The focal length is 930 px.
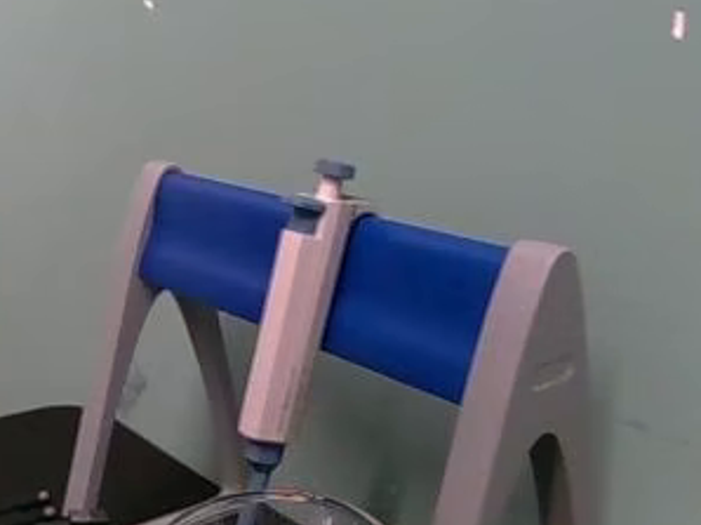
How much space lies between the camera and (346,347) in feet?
1.443

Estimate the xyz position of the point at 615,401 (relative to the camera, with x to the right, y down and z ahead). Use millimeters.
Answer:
(128, 68, 467)

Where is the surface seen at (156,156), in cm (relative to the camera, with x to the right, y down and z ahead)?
(-15.5, -8.4, 73.1)

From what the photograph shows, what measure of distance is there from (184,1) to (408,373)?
1.253ft

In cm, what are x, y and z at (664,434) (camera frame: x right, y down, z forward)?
(14.6, 8.1, 45.1)

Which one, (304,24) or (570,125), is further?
(304,24)

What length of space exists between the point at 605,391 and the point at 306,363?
5.88 inches

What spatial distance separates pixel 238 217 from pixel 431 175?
0.111m

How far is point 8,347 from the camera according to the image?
1009 millimetres

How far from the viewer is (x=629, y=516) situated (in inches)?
18.50

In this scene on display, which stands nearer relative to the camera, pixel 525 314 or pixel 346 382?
pixel 525 314

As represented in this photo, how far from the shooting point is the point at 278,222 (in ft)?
1.584

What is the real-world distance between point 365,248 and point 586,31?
143 mm

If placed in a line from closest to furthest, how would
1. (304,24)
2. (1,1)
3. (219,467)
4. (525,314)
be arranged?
(525,314) → (304,24) → (219,467) → (1,1)

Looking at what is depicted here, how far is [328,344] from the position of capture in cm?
44.8

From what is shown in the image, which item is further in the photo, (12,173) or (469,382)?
(12,173)

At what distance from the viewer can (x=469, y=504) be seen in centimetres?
37.8

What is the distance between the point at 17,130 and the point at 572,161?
2.064ft

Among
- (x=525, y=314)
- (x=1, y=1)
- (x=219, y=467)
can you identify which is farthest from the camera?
(x=1, y=1)

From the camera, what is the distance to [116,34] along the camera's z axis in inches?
29.44

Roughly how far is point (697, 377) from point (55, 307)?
25.62 inches

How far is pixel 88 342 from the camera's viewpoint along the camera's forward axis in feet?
2.825

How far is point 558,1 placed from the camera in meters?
0.461
